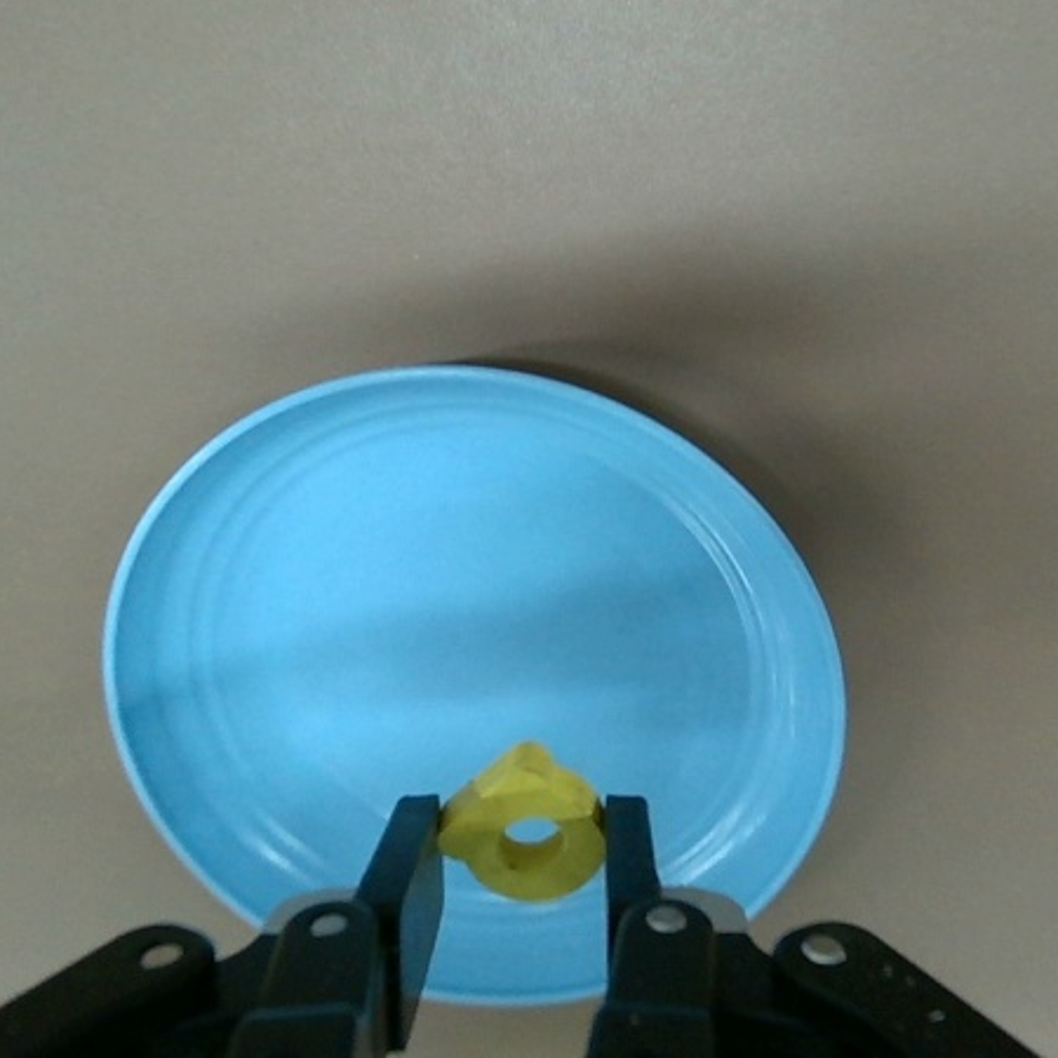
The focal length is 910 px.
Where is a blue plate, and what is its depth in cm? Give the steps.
Position in the image: (419, 570)
Edge pixels: (104, 650), (830, 633)
Size in pixels = sqrt((830 - 104)^2 + (650 - 633)^2) = 726 px
Actual size: about 18.9 cm
Distance from the camera = focal length * actual size / size in pixels = 910 * 18.9 / 726 = 23.7 cm
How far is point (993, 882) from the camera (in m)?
0.280
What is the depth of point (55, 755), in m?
0.287
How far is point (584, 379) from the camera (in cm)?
23.4
